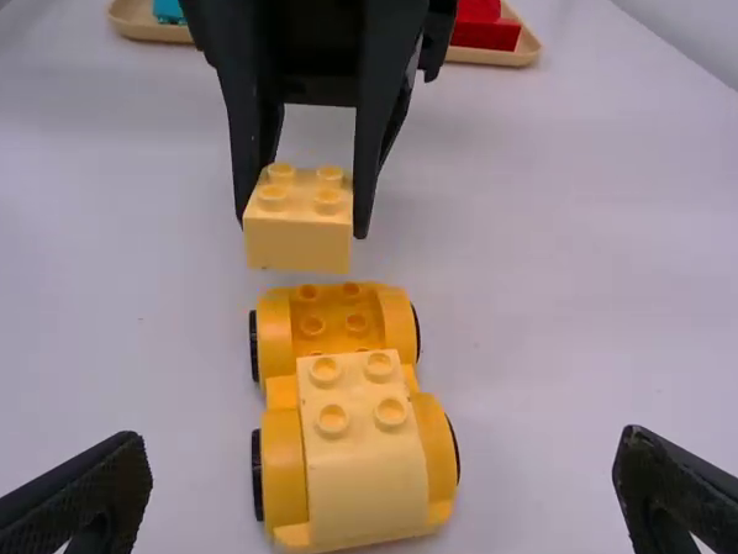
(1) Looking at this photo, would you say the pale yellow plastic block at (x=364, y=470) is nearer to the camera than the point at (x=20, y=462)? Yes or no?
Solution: Yes.
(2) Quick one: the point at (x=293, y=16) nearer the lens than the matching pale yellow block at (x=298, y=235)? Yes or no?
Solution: No.
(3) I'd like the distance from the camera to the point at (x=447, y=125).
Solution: 34.4 centimetres.
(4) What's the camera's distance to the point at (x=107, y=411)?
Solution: 16.9 centimetres.
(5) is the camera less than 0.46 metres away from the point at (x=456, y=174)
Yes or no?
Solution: Yes.
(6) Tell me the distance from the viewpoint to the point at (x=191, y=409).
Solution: 17.3 centimetres.
